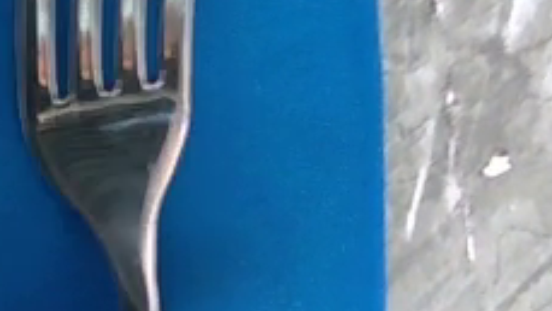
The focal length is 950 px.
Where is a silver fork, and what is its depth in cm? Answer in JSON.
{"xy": [107, 133], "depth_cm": 14.1}
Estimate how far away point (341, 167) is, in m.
0.163
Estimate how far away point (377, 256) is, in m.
0.175
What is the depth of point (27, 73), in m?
0.135
